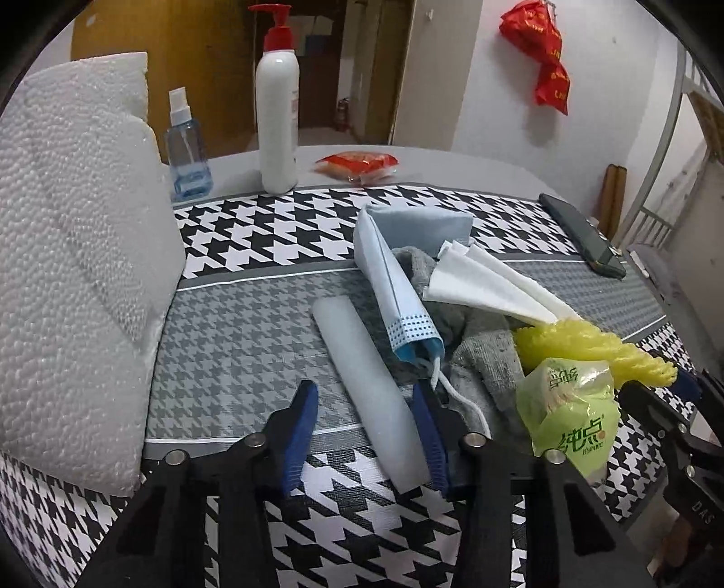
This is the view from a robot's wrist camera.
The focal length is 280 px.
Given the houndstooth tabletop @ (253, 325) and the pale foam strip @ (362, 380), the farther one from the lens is the houndstooth tabletop.
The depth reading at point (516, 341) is 0.114 m.
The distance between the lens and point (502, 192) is 0.319 m.
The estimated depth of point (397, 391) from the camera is 0.130 m.
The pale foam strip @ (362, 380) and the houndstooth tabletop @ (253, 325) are 0.071 m apart.
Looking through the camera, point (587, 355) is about 0.082 m away.
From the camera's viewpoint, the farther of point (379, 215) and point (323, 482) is point (379, 215).
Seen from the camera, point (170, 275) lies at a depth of 0.151 m.
